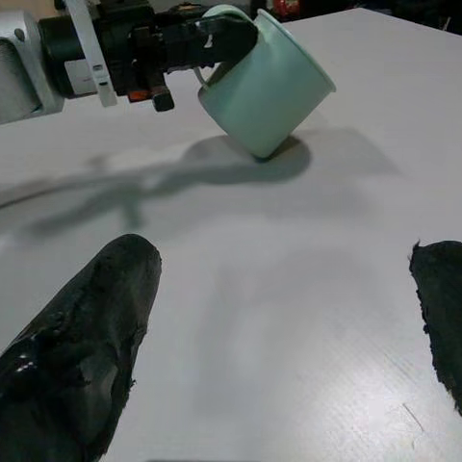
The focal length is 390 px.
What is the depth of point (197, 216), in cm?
30.3
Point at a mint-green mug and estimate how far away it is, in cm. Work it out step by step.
Position in the image: (262, 96)
Edges: (219, 125), (299, 45)
Size in pixels = √((299 - 219)² + (125 - 45)²) = 113 px
Physical size ≈ 8.4 cm
Depth = focal length · physical size / size in pixels = 390 · 8.4 / 113 = 29.0 cm
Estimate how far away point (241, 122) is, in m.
0.307
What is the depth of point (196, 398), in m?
0.198
